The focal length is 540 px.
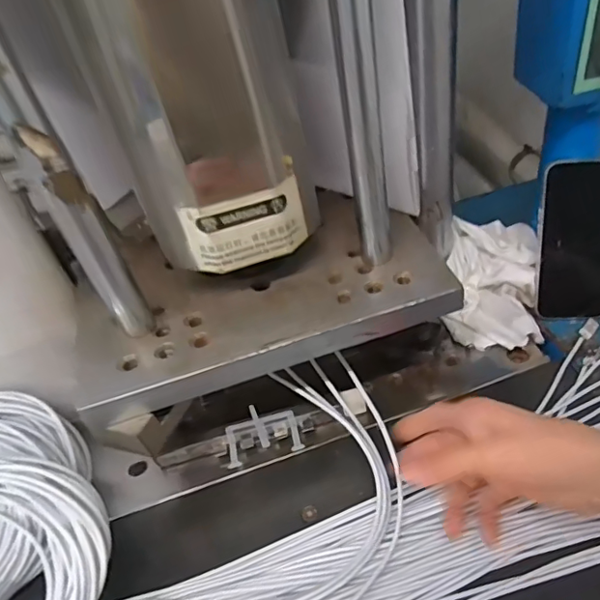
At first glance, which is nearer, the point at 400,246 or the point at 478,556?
the point at 478,556

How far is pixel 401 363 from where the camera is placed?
0.495 meters

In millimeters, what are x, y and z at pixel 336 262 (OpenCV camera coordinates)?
(32, -28, 443)

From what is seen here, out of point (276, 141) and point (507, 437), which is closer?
point (507, 437)

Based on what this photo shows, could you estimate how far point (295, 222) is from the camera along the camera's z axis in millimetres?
400

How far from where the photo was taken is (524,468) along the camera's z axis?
0.306 metres

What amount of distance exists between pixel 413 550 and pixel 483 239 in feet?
1.062

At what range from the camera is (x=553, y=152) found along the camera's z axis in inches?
19.71

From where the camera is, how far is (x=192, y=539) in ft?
1.563

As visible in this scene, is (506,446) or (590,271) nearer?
(506,446)

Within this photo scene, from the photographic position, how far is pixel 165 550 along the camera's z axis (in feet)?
1.527

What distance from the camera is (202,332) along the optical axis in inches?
16.01

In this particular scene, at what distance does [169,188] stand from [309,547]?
0.274m

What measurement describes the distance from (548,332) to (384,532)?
0.876 ft

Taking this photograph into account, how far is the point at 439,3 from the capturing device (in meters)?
0.399

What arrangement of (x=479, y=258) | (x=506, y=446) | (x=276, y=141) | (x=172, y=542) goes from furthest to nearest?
(x=479, y=258), (x=172, y=542), (x=276, y=141), (x=506, y=446)

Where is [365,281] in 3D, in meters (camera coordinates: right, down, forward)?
(0.052, -0.013, 0.417)

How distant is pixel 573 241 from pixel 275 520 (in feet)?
1.329

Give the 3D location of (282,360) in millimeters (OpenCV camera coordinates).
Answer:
(-11, 46, 392)

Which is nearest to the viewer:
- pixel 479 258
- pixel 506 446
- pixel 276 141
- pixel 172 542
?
pixel 506 446

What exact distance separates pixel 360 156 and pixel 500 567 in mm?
302

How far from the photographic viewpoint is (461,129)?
4.992 ft

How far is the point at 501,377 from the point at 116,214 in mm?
372
